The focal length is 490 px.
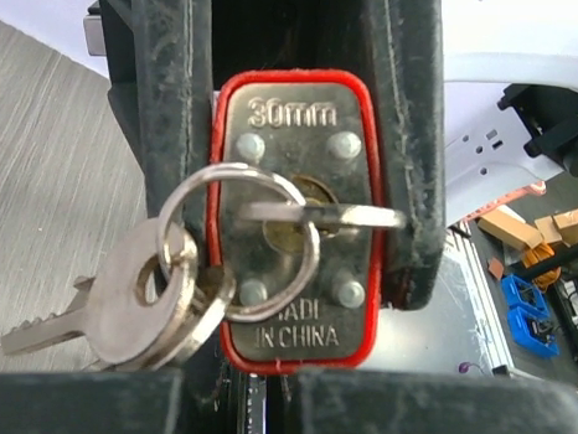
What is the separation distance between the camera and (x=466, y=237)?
1.094 metres

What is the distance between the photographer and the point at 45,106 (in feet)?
1.749

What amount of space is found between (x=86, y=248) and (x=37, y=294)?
0.232 feet

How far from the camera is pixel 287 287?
53 mm

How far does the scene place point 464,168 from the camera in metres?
0.418

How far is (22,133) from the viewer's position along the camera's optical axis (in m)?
0.495

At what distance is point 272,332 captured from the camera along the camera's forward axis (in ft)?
0.178

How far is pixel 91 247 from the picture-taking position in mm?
475

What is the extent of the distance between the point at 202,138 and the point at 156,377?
0.029 meters

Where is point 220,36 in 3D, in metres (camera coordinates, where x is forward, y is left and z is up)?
(0.112, 0.016, 0.041)

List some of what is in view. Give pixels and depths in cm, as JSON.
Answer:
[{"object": "key", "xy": [340, 216], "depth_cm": 5.0}]

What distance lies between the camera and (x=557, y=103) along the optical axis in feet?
1.198

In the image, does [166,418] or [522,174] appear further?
[522,174]

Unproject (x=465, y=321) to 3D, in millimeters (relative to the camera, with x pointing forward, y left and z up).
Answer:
(882, -315, -188)

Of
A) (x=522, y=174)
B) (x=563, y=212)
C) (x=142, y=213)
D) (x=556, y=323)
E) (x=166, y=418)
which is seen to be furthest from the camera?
(x=563, y=212)

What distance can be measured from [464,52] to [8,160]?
16.70 inches

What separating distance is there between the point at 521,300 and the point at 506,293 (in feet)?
0.312

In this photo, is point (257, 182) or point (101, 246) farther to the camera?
point (101, 246)
